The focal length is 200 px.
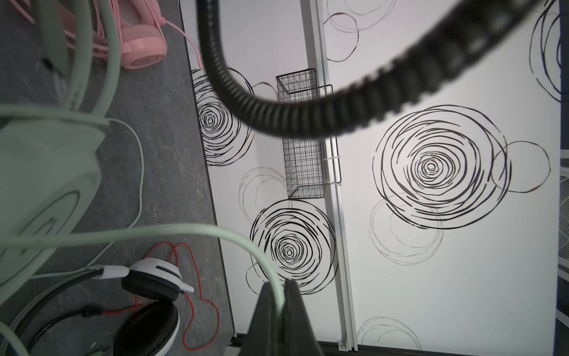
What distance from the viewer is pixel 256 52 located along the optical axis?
639 mm

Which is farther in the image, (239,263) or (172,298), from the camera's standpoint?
(239,263)

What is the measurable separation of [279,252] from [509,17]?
0.72m

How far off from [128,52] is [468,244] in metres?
0.91

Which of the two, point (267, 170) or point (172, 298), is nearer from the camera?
point (172, 298)

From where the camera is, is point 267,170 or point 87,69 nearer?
point 87,69

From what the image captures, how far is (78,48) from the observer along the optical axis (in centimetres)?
10.3

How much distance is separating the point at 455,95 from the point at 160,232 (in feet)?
2.29

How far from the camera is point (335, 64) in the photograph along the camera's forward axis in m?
0.58

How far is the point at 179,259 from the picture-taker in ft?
1.69

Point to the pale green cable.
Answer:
(184, 229)

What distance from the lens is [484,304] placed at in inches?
21.94

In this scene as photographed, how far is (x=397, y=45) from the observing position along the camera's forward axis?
20.97 inches

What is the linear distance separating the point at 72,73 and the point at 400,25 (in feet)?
2.25

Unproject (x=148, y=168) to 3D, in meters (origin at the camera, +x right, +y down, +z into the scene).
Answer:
(-0.294, -0.016, 0.454)

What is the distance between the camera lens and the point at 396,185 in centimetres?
57.7

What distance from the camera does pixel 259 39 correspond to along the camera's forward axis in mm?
632

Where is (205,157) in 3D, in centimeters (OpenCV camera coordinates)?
(-25.6, -6.4, 70.8)
